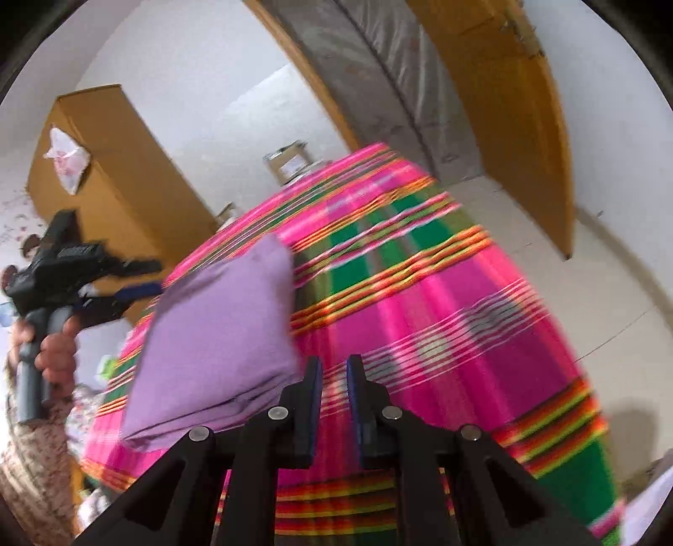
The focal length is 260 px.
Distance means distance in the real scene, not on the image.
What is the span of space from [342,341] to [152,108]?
1.867m

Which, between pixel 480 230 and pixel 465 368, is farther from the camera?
pixel 480 230

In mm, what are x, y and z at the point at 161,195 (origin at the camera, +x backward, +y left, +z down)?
(-1131, 963, -561)

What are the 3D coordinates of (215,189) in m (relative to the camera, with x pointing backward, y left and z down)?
(-1.442, 0.763, -0.681)

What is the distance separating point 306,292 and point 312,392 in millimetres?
167

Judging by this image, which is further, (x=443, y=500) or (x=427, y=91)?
(x=427, y=91)

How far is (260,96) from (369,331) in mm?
1494

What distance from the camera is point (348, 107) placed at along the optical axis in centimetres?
131.9

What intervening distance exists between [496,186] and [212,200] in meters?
1.885

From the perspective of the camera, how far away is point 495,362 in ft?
0.377

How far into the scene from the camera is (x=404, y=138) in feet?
4.779

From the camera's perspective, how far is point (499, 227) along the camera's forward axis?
1117 mm

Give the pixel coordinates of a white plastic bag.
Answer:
(67,161)

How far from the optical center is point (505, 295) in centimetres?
13.7

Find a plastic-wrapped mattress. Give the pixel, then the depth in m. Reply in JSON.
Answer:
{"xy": [390, 80], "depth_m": 1.182}

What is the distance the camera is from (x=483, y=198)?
4.413 feet

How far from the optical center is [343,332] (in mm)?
191

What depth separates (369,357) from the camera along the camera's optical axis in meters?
0.162

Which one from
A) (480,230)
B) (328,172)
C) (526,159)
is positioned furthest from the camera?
(526,159)

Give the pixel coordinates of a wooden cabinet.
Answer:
(122,185)
